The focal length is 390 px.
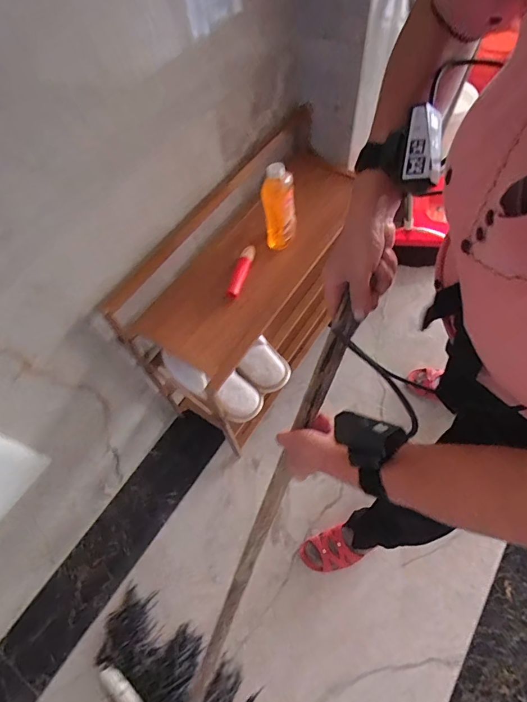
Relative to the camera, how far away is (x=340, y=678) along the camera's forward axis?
2.940 ft

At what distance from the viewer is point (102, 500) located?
1048 millimetres

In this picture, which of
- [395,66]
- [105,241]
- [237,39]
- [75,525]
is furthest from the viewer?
[75,525]

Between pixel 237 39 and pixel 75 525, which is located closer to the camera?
pixel 237 39

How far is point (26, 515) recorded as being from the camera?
821 mm

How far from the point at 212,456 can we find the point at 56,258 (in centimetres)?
71.9

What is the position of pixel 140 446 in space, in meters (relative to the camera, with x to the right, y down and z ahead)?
(-0.339, 0.262, 1.084)

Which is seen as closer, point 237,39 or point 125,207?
point 125,207

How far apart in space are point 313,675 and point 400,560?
32.4 centimetres

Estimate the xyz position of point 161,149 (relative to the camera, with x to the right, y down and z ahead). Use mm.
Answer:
(-167, -329, 644)

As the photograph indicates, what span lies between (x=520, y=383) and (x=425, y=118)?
0.238 m

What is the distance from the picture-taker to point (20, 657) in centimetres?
92.6

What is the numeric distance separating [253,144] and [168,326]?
469 millimetres

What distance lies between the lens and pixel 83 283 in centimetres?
64.8

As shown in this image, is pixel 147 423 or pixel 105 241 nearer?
pixel 105 241

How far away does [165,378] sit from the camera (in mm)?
1018

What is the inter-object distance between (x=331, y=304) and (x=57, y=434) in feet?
2.038

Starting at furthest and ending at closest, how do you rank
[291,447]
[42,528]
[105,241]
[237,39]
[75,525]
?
[75,525] > [42,528] > [237,39] > [105,241] > [291,447]

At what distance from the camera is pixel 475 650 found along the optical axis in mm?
903

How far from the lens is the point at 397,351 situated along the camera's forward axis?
123.1 cm

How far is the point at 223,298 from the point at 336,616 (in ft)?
2.627

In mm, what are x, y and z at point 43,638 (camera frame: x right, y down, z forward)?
(-526, 688, 945)

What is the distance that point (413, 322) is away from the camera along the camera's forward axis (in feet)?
4.121
